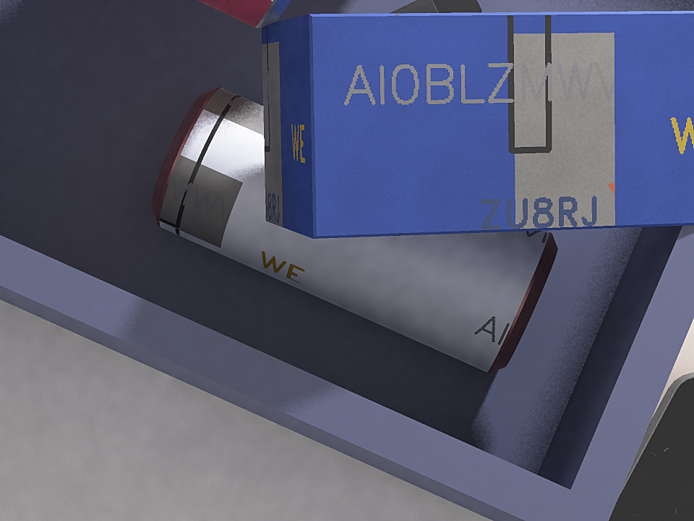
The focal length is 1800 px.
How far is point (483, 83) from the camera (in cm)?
51.4
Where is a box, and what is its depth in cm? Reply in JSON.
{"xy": [478, 122], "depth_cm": 51.5}
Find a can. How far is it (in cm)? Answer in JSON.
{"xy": [363, 277], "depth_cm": 60.2}
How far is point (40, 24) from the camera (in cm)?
66.2
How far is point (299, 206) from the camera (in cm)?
52.6
